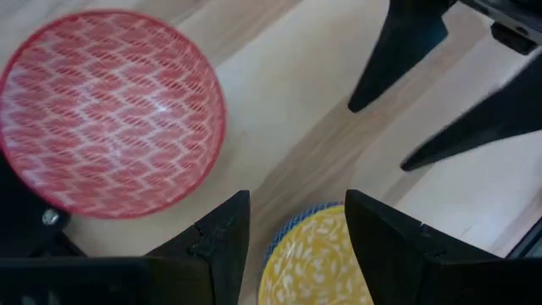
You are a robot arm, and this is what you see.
The z-distance from the camera to the surface at x=410, y=232 is seven centimetres.
Depth-wise, of the surface at x=419, y=104 and the surface at x=38, y=17, the nearer is the surface at x=38, y=17.
From the viewpoint of this photo, the surface at x=31, y=72 is fifteen centimetres away.
The camera's distance to the surface at x=453, y=28 comes out to twenty-seven centimetres.
The z-distance from the camera to the surface at x=11, y=185 is eighteen centimetres.
The photo places the surface at x=133, y=154 at a depth of seventeen centimetres.
